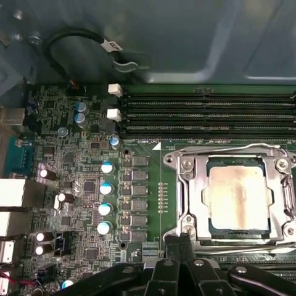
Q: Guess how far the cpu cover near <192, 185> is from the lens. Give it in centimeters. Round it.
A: 17 centimeters
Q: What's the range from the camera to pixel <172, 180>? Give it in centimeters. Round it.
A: 18 centimeters
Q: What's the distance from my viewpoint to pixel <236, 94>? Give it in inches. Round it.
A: 7 inches
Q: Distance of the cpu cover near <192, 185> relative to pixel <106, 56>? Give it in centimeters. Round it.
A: 11 centimeters
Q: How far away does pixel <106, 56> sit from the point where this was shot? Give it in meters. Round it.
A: 0.17 meters
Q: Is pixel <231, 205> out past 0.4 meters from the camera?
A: nope
